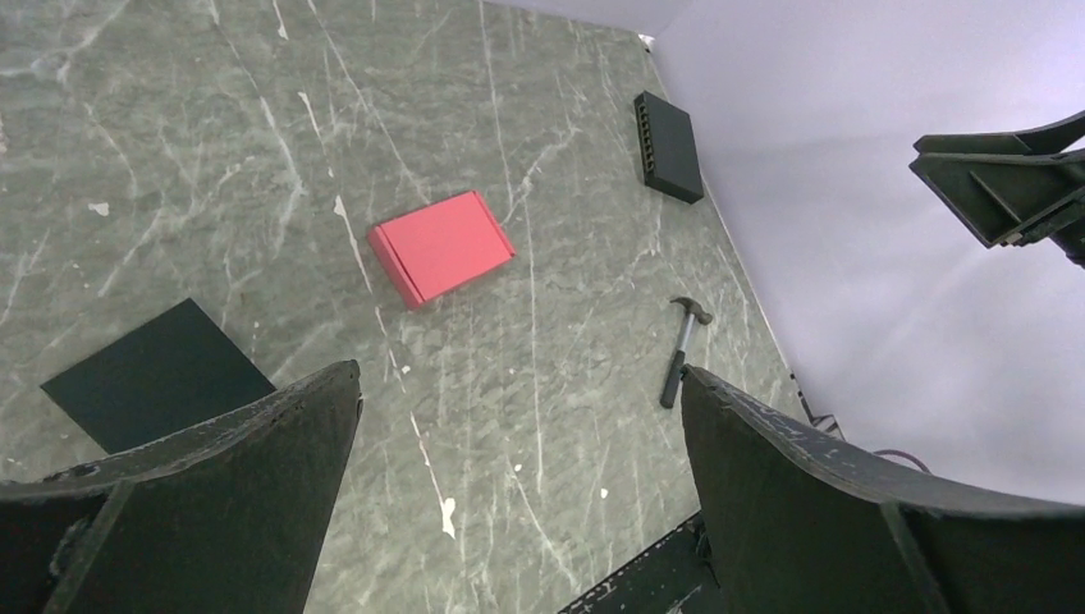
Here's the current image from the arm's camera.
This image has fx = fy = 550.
<question>would the box seen at (442,246) be more than 100 mm across
Return a boolean.</question>
<answer>false</answer>
